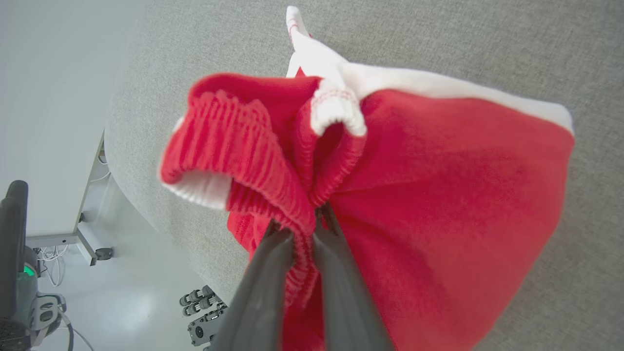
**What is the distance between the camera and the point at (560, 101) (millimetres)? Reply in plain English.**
The point at (560, 101) appears at a camera distance of 106 millimetres.

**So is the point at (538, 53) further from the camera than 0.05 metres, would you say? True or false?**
True

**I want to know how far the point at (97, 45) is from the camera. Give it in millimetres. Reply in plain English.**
The camera is separated from the point at (97, 45) by 646 millimetres.

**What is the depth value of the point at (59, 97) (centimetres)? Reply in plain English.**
In camera coordinates, the point at (59, 97) has a depth of 65.0 centimetres.

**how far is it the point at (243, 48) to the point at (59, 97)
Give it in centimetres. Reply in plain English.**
distance from the point at (243, 48) to the point at (59, 97) is roughly 80.3 centimetres

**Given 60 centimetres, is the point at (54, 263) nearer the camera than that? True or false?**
False

